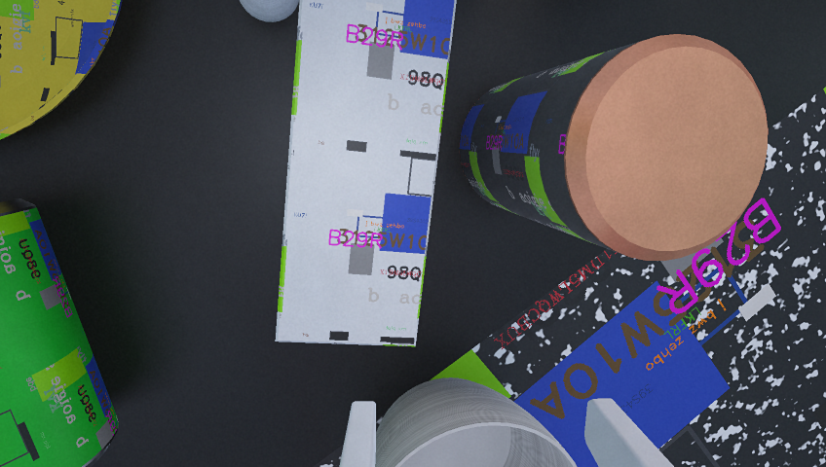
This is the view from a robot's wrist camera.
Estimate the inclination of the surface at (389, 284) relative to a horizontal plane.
0 degrees
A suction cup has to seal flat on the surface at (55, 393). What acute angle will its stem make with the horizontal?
26 degrees
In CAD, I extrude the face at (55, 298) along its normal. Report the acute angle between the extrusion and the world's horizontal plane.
3 degrees
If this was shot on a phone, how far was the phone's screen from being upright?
75 degrees
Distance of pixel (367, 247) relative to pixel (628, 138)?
83mm
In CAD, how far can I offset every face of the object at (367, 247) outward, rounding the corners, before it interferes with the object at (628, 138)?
31mm
